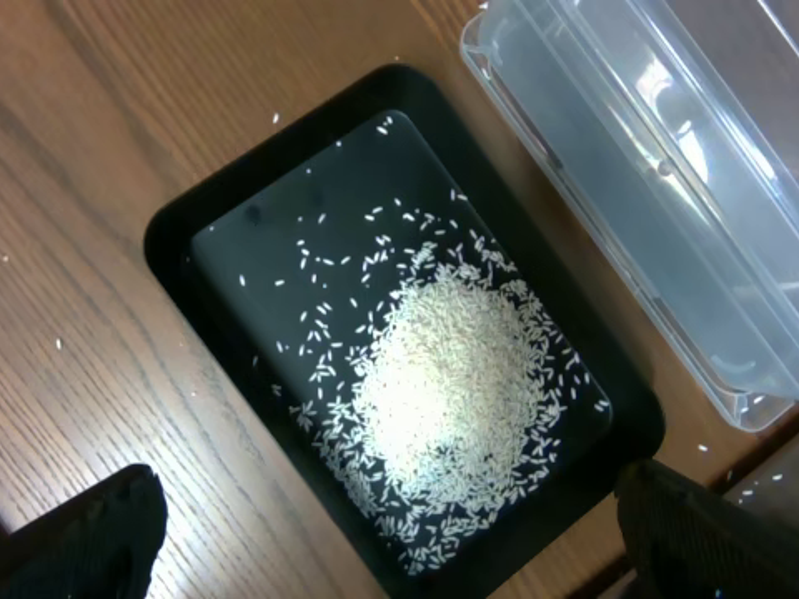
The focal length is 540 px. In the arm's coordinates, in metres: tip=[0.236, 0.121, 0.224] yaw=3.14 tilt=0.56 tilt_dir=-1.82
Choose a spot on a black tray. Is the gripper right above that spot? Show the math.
Black tray: at (303, 177)
Where the gripper would land: (328, 388)
Gap right in the image ≈ -0.017 m
Gap up in the image ≈ 0.128 m
Image right, in the arm's axes = (cos(yaw), sin(yaw)) = (cos(3.14), sin(3.14)) = (-1.000, 0.002)
Image up, in the arm's axes = (-sin(yaw), cos(yaw)) = (-0.002, -1.000)
Move = gap right * image right + gap up * image up = -0.017 * (-1.000, 0.002) + 0.128 * (-0.002, -1.000) = (0.017, -0.128) m
Target = tip + move = (0.236, 0.121) + (0.017, -0.128) = (0.253, -0.007) m
Length of the move = sqrt(0.017^2 + (-0.128)^2) = 0.129 m
Lined up (within 0.02 m)? 0.129 >= 0.02, so no
